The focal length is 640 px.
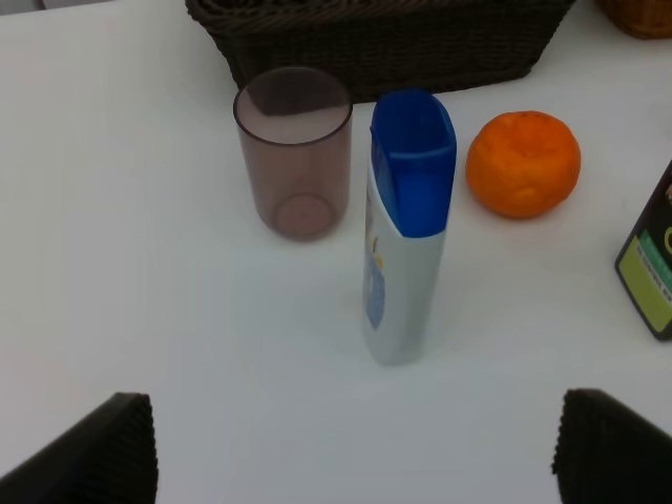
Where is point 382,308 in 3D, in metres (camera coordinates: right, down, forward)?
(0.025, 0.031, 0.336)

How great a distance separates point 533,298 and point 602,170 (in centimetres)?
13.0

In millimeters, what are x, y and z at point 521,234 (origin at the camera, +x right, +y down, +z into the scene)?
(128, -10, 441)

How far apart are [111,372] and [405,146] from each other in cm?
23.4

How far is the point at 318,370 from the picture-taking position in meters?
0.382

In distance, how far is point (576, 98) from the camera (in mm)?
521

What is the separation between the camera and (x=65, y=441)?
0.093m

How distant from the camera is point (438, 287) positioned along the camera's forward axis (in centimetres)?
41.7

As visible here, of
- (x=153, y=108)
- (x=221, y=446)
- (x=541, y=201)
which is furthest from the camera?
(x=153, y=108)

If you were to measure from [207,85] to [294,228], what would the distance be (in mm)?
180

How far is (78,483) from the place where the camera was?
0.087m

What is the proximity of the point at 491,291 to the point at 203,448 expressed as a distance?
0.663 ft

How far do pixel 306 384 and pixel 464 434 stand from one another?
9.4cm

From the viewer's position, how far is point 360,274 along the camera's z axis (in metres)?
0.422

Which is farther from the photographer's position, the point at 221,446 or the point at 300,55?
the point at 300,55

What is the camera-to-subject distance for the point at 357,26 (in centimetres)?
44.8

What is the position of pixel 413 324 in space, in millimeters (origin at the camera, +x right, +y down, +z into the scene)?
(41, 40, 338)

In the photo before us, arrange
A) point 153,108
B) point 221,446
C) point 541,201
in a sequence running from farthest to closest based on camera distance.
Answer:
point 153,108 > point 541,201 > point 221,446

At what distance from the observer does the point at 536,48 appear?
0.509m

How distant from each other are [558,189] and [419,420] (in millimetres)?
175

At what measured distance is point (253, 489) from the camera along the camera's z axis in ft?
1.124

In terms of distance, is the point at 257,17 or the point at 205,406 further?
the point at 257,17

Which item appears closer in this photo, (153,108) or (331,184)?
(331,184)
